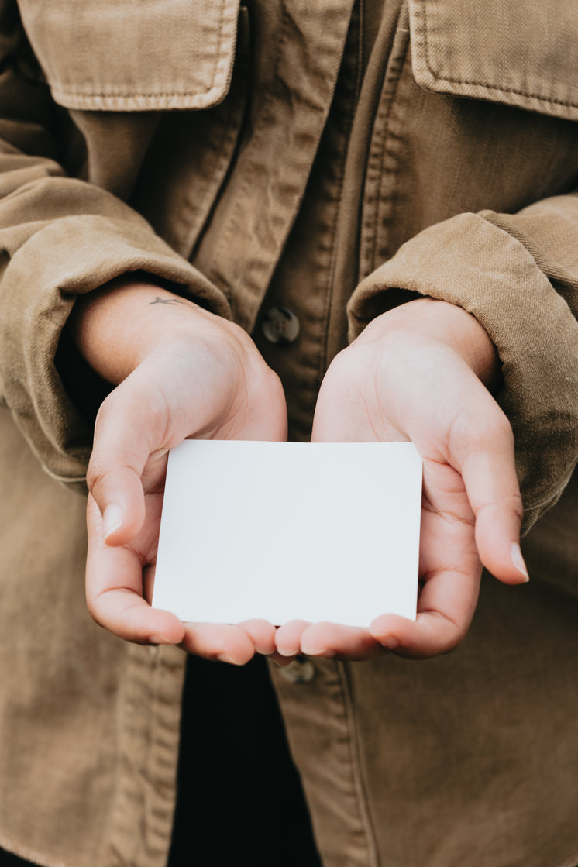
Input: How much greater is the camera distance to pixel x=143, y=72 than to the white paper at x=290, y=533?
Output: Looks like 6.3 cm.
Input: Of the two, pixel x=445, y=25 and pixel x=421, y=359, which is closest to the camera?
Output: That would be pixel x=421, y=359.
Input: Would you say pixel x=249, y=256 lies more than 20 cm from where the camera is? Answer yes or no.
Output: yes
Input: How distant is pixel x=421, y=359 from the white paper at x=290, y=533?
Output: Around 8.6 cm.
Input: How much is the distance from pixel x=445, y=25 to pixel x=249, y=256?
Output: Around 13.0 cm, point to point.
